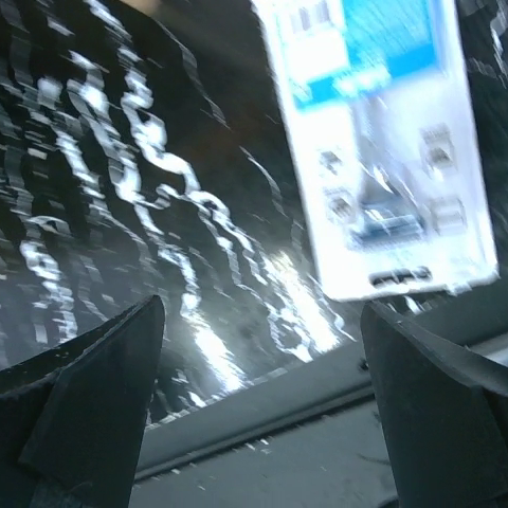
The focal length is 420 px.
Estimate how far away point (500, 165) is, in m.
0.227
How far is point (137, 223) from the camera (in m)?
0.327
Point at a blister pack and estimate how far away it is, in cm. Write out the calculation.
Pixel: (370, 71)
Opposite edges: (292, 155), (474, 126)
Span in the image = √((474 - 292)² + (155 - 126)²) = 184 px
Real span ≈ 10.6 cm
Distance = focal length × real span / span in the image = 420 × 10.6 / 184 = 24.2 cm
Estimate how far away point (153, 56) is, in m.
0.294
